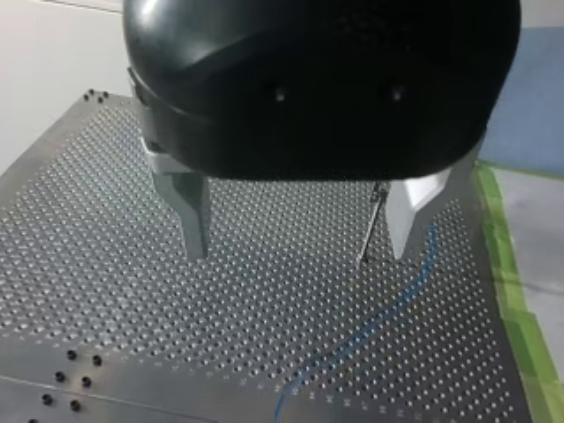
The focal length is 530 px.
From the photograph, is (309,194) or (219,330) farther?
(309,194)

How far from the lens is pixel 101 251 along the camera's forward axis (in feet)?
2.445

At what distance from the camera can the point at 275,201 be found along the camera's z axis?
90.6 cm

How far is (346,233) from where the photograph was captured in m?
0.862

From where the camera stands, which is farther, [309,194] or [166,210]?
[309,194]

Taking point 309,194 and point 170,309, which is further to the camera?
point 309,194

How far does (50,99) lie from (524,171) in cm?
138.8

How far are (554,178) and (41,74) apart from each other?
1.445m

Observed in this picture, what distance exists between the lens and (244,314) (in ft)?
2.251

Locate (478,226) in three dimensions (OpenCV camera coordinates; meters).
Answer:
(0.335, 0.026, 0.932)

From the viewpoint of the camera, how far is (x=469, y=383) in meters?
0.651

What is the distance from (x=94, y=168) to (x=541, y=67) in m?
1.100

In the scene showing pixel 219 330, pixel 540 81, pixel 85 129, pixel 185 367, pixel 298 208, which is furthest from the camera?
pixel 540 81

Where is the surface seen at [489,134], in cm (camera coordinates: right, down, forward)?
(49.1, -18.1, 130.4)

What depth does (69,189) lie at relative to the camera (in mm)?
849

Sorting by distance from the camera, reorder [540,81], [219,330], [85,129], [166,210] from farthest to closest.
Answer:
[540,81] > [85,129] > [166,210] > [219,330]

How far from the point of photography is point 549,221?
3.248 ft

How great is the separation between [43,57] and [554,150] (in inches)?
56.27

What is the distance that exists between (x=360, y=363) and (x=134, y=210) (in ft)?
1.369

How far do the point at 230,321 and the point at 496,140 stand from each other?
0.896 m

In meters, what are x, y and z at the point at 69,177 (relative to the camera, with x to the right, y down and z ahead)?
(-0.351, -0.057, 0.877)

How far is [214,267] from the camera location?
753 mm

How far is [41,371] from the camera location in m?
0.574
